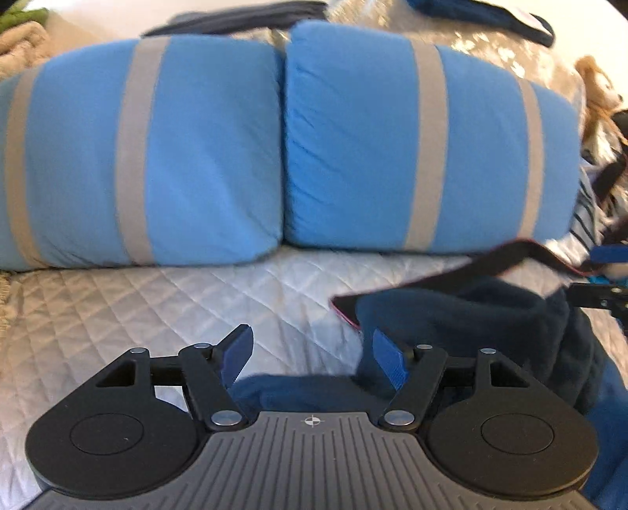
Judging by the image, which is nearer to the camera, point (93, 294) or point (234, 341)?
point (234, 341)

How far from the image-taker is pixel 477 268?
39.6cm

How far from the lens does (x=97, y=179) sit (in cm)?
29.2

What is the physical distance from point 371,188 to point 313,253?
0.125 meters

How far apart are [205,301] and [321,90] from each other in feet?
1.022

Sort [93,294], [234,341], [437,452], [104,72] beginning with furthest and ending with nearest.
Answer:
[93,294]
[104,72]
[234,341]
[437,452]

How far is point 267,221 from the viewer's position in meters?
0.374

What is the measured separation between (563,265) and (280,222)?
0.530 metres

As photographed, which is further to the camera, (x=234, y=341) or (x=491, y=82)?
(x=491, y=82)

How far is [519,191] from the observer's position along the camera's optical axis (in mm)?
390

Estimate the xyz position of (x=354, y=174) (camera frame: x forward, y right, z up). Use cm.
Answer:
(37.3, 5.5, 11.9)

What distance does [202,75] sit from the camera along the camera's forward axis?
29.8 cm

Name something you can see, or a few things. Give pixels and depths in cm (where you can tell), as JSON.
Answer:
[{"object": "dark navy fleece garment", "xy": [471, 326]}, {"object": "white quilted bed", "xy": [157, 306], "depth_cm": 33.4}]

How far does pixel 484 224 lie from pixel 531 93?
284 mm

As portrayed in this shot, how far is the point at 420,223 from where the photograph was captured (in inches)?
15.86

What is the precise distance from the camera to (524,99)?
1.135 ft

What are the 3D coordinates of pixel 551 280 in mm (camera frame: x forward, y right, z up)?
(388, 424, -29)

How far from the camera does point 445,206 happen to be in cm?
39.3
